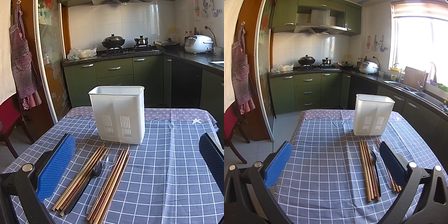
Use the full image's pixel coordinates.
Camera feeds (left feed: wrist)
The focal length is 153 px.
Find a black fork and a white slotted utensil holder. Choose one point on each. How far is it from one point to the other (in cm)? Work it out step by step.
Black fork: at (87, 183), depth ≈ 29.3 cm
White slotted utensil holder: at (118, 115), depth ≈ 39.5 cm
Offset across the image ≈ 16.2 cm
Depth offset = 39.5 − 29.3 = 10.2 cm
Straight-line distance = √(offset across the image² + depth offset²) = √(16.2² + 10.2²) = 19.1 cm
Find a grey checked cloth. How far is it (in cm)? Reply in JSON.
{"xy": [173, 173], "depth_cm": 31.1}
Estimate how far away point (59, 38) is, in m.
1.716
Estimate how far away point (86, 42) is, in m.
2.166
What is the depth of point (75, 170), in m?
0.331
